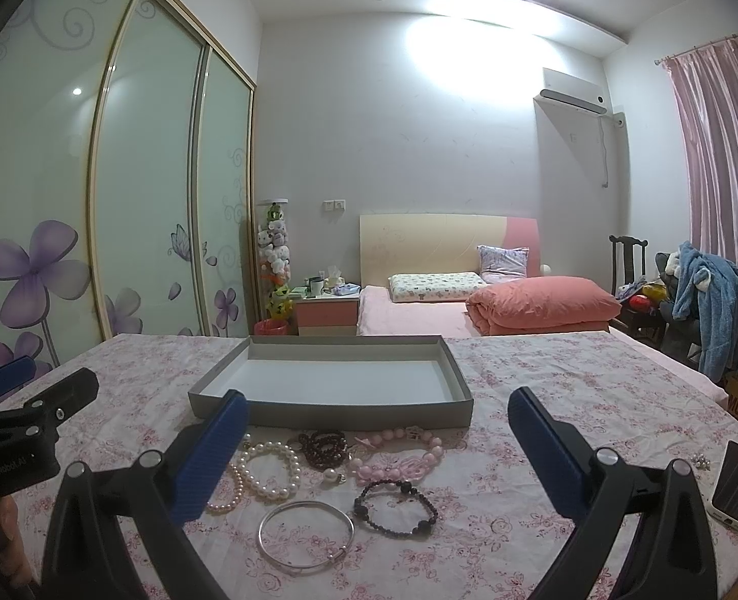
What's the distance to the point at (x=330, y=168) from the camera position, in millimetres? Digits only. 2300
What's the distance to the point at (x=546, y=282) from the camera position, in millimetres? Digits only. 1350
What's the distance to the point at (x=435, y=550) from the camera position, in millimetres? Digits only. 161
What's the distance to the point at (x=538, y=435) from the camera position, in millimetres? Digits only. 79
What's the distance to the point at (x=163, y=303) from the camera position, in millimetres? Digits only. 1293
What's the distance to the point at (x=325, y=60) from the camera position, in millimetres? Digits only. 2085
